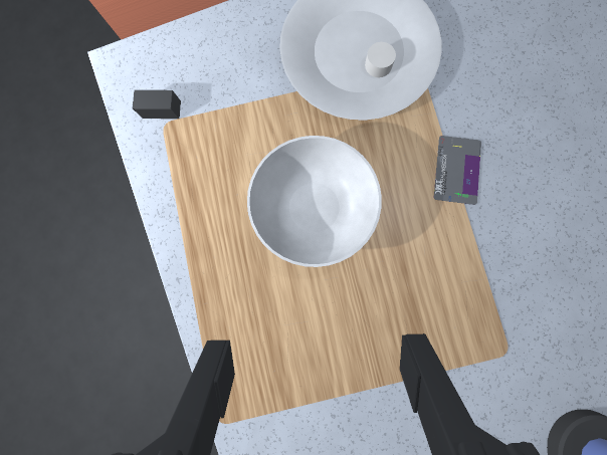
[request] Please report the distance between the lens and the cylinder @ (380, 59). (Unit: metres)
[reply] Depth: 0.445 m.
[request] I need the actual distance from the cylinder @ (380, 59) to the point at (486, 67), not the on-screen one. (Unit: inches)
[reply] Estimated: 5.9 in.
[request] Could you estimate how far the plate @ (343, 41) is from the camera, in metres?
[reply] 0.475 m or so.
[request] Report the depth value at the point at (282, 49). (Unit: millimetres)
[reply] Depth: 461 mm.
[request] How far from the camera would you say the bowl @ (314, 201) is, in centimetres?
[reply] Close to 44.4 cm.
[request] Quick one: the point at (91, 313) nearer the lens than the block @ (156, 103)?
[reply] no
